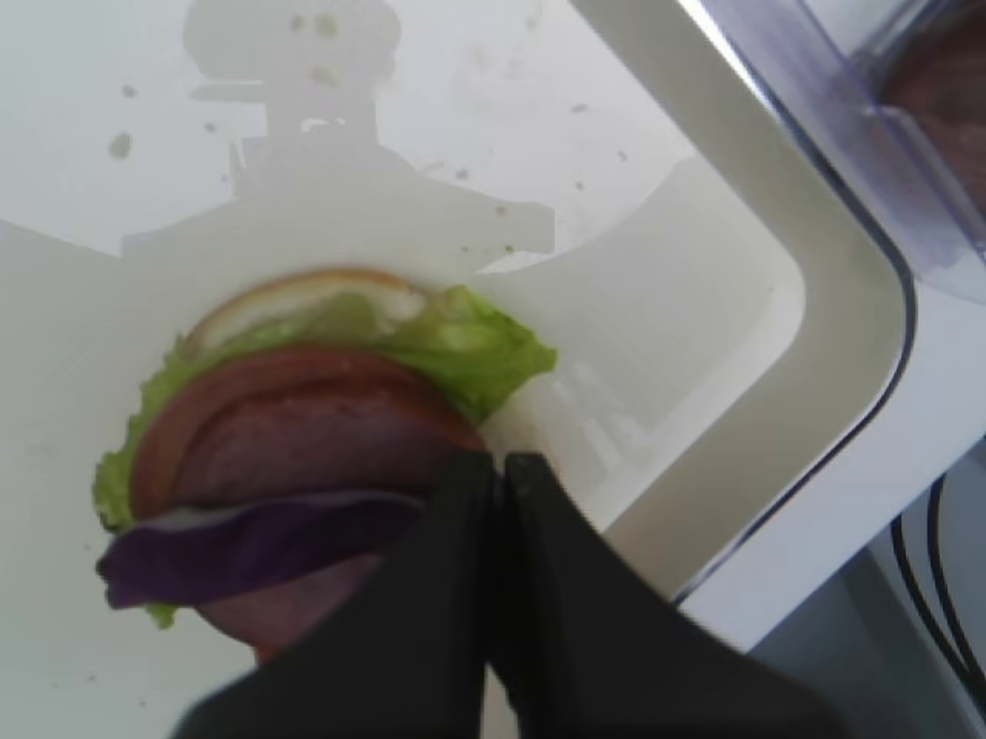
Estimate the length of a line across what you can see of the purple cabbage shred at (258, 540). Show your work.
Real span ≈ 1.4 cm
Edge pixels: (250, 504), (269, 586)
Apparent span = √((269 − 250)² + (586 − 504)²) = 84 px
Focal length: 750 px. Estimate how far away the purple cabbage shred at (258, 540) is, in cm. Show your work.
Distance from the camera = focal length × real span ÷ apparent span = 750 × 1.4 ÷ 84 = 12.5 cm
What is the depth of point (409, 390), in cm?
13.7
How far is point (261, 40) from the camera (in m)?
0.14
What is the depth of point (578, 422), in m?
0.18
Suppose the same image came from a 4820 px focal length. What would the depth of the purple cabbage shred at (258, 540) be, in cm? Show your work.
Distance from the camera = focal length × real span ÷ apparent span = 4820 × 1.4 ÷ 84 = 80.3 cm
